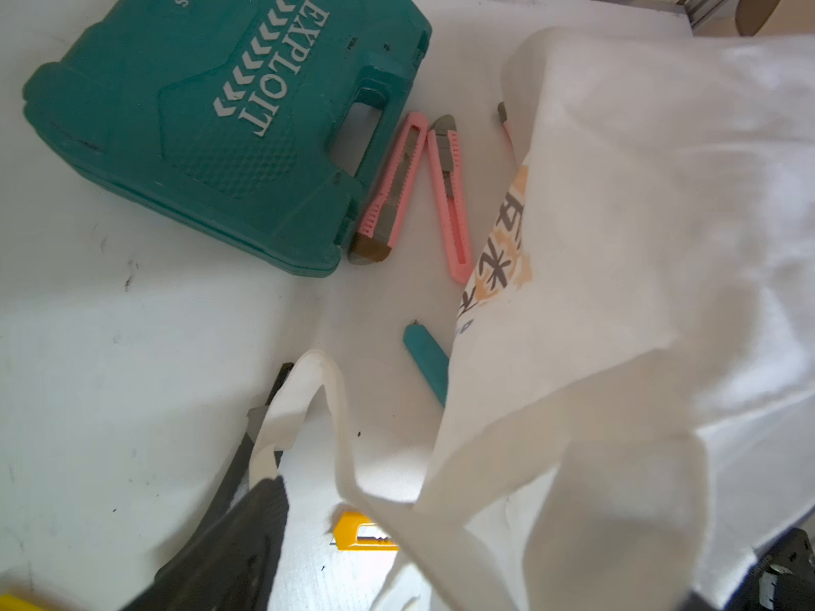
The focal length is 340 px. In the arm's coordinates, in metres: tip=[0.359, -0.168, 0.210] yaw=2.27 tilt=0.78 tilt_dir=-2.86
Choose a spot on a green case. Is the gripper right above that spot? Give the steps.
Green case: at (195, 100)
Going straight down, the gripper lands at: (332, 428)
Gap right in the image ≈ -0.106 m
Gap up in the image ≈ 0.199 m
Image right, in the arm's axes = (cos(yaw), sin(yaw)) = (cos(2.27), sin(2.27)) = (-0.644, 0.765)
Image up, in the arm's axes = (-sin(yaw), cos(yaw)) = (-0.765, -0.644)
Move = gap right × image right + gap up × image up = -0.106 × (-0.644, 0.765) + 0.199 × (-0.765, -0.644) = (-0.084, -0.209) m
Target = tip + move = (0.359, -0.168) + (-0.084, -0.209) = (0.275, -0.377) m
Distance to move = √((-0.084)² + (-0.209)²) = 0.225 m
Lined up (within 0.02 m)? 0.225 ≥ 0.02, so no
